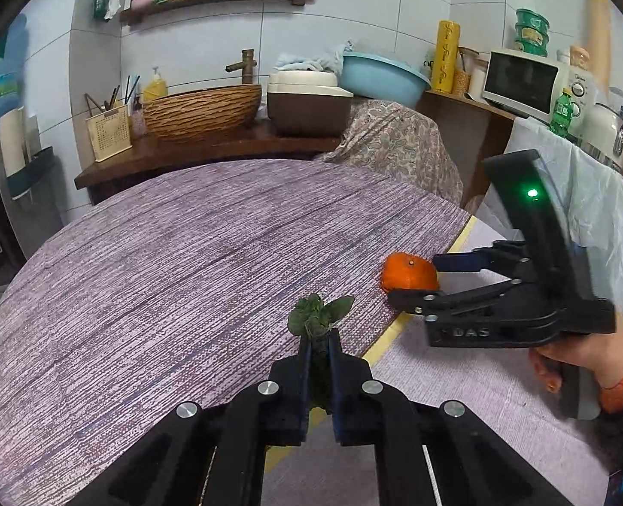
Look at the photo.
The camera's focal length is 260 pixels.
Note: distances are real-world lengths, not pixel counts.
**Question:** how far the spot at pixel [254, 277] from the spot at pixel [237, 455]
**Answer:** Measured point to point, the spot at pixel [254, 277] and the spot at pixel [237, 455] are 7.6 inches apart.

**Question:** Is the spot at pixel [378, 387] farther from the camera than the spot at pixel [348, 458], or is it the other way around?
**Answer:** Depth comparison of the spot at pixel [378, 387] and the spot at pixel [348, 458]: the farther is the spot at pixel [348, 458].

**Question:** is the spot at pixel [474, 84] nearer to camera compared to the spot at pixel [271, 438]
**Answer:** no

**Question:** Compute the depth of the spot at pixel [187, 275] in camera coordinates.
**Answer:** The z-distance from the camera to the spot at pixel [187, 275] is 9.0 inches.

**Question:** Estimate the distance from the camera to the spot at pixel [237, 455].
**Answer:** Seen from the camera, the spot at pixel [237, 455] lies at a depth of 1.8 inches.

